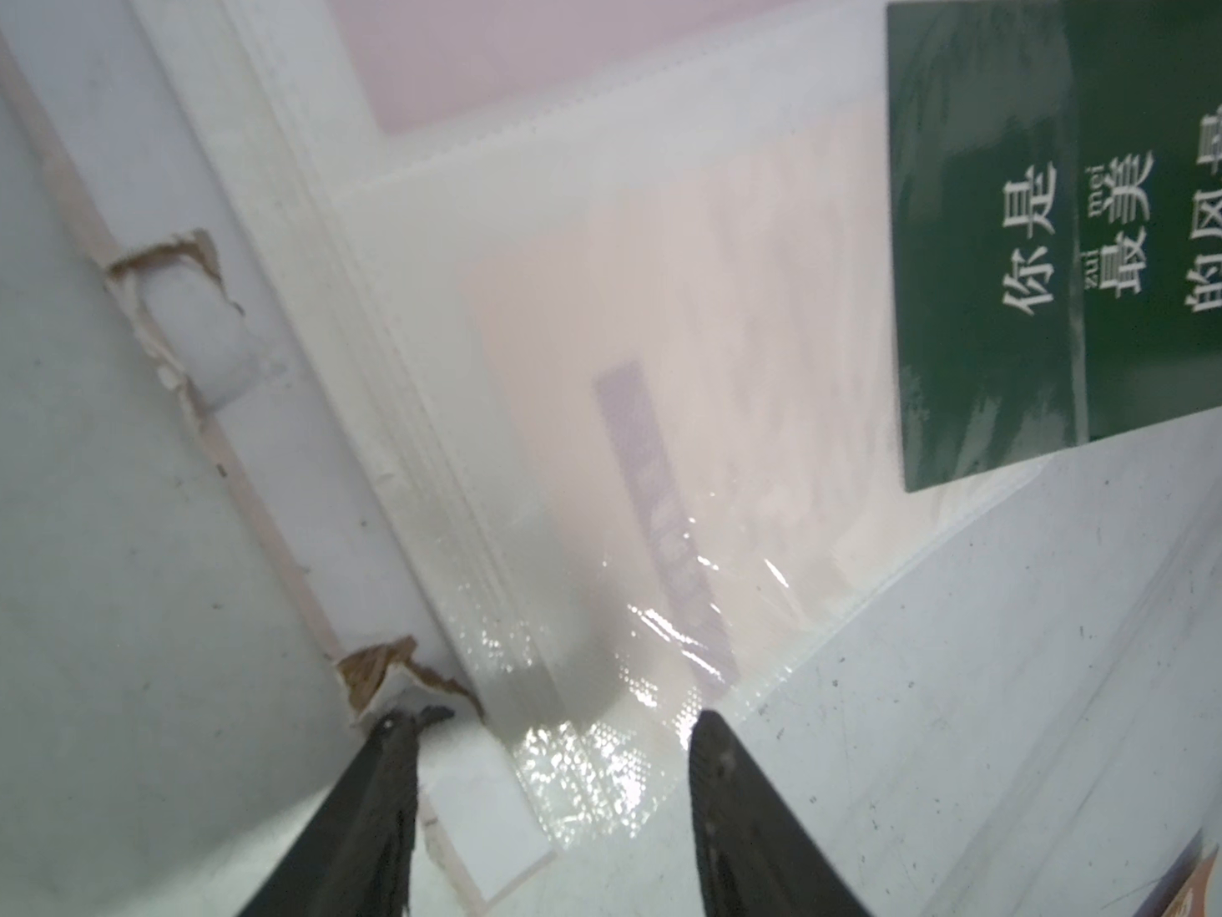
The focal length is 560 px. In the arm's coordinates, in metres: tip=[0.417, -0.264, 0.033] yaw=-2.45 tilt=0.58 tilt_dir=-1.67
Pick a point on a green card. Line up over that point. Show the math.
Green card: pixel (1102, 125)
Going straight down, the gripper lands at: (514, 705)
Gap right in the image ≈ 0.141 m
Gap up in the image ≈ 0.111 m
Image right, in the arm's axes = (cos(yaw), sin(yaw)) = (cos(-2.45), sin(-2.45)) = (-0.770, -0.638)
Image up, in the arm's axes = (-sin(yaw), cos(yaw)) = (0.638, -0.770)
Move = gap right * image right + gap up * image up = 0.141 * (-0.770, -0.638) + 0.111 * (0.638, -0.770) = (-0.038, -0.175) m
Target = tip + move = (0.417, -0.264) + (-0.038, -0.175) = (0.379, -0.439) m
Length of the move = sqrt((-0.038)^2 + (-0.175)^2) = 0.179 m
Lined up to begin with (within 0.02 m)? 0.179 >= 0.02, so no
